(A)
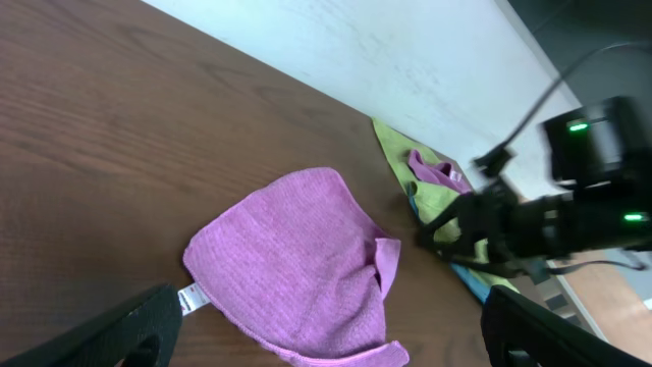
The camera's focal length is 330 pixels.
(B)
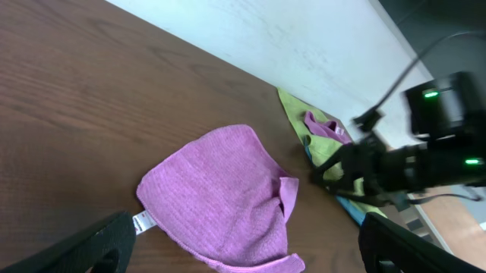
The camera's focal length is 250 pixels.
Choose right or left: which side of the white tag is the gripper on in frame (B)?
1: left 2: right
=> 2
